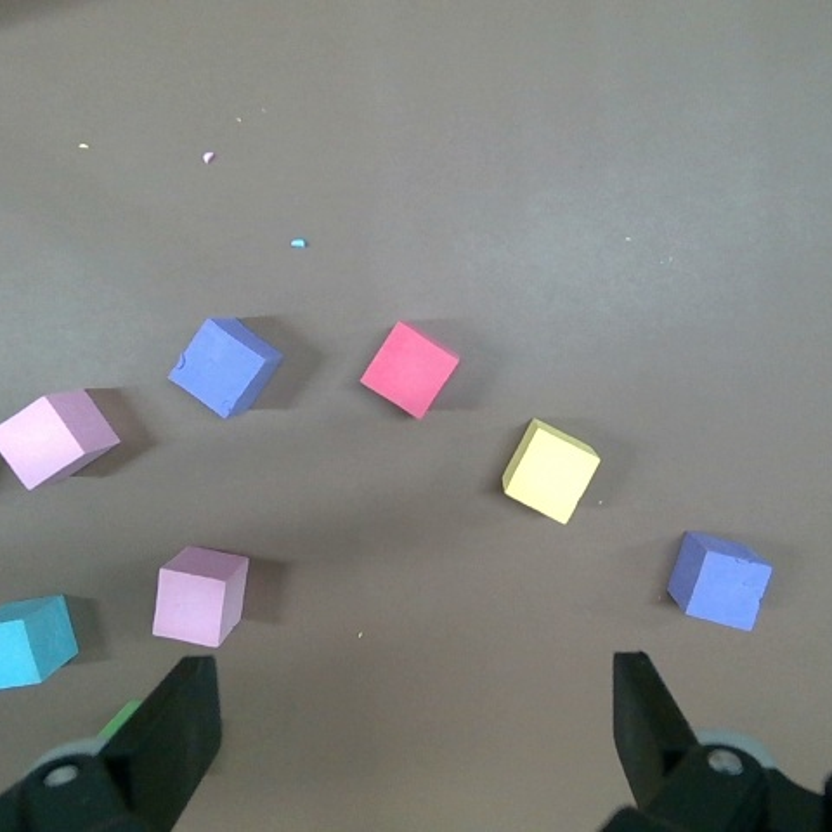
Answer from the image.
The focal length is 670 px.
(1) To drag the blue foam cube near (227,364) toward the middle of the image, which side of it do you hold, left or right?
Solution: Right
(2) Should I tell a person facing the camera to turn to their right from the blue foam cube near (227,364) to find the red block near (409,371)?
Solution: No
